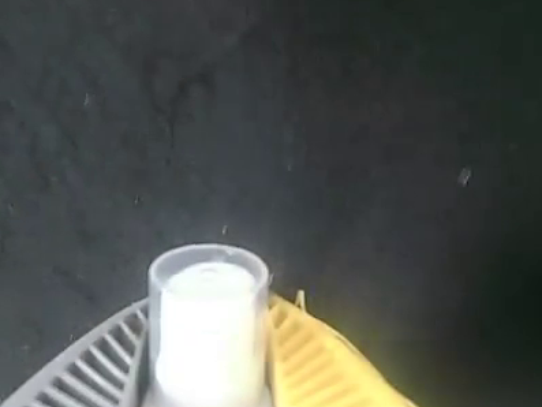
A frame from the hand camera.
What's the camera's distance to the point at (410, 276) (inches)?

About 8.9 inches.

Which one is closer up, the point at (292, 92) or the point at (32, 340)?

The point at (292, 92).

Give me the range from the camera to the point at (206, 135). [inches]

About 8.9 inches.

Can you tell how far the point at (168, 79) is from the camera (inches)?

About 8.8 inches.

